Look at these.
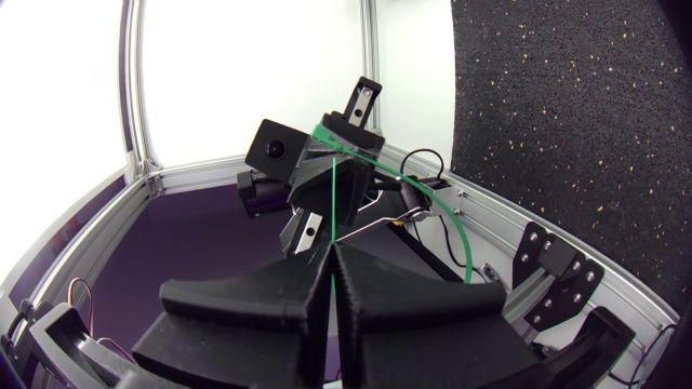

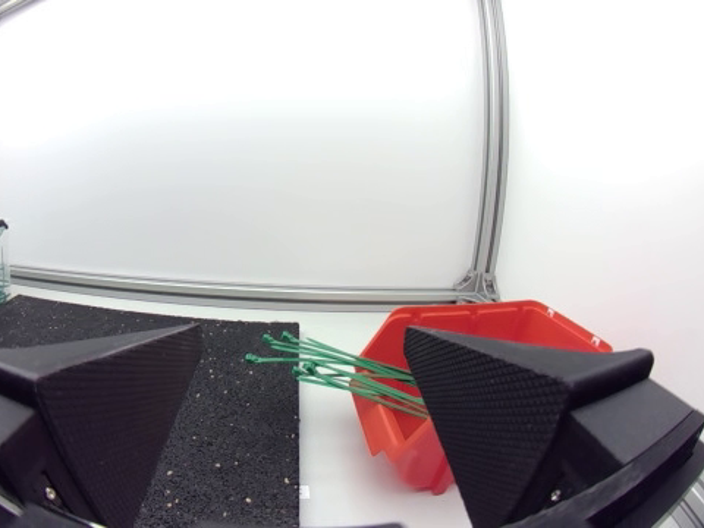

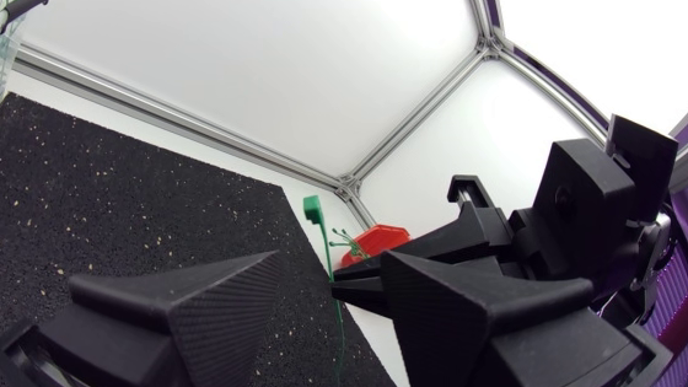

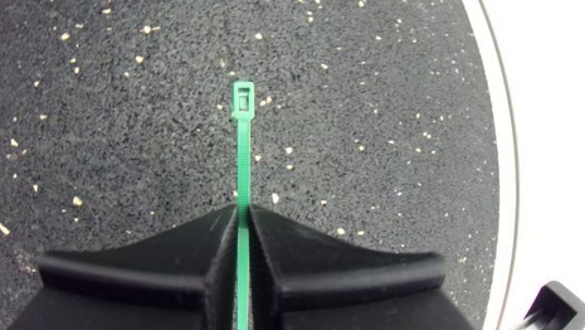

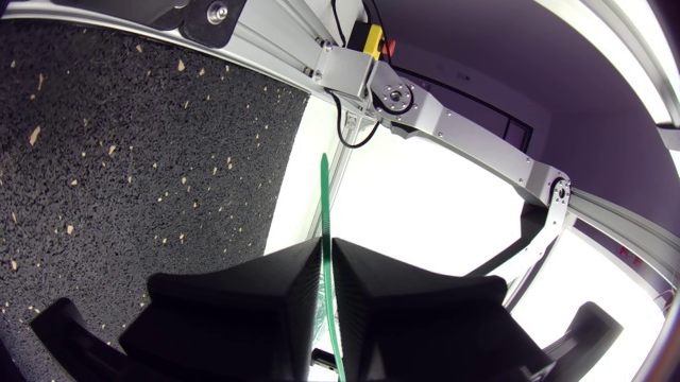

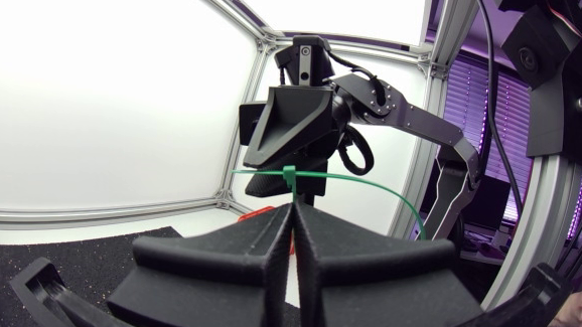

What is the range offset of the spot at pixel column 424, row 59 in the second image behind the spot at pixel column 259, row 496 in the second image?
about 34.6 cm
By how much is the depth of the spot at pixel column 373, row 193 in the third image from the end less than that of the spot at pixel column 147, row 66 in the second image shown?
25.3 cm
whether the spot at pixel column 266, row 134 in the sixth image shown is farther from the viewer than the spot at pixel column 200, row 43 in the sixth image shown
no
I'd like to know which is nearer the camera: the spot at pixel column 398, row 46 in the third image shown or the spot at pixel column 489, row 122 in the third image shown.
the spot at pixel column 398, row 46 in the third image shown
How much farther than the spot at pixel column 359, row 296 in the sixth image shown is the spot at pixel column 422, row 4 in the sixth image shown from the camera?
about 36.9 cm
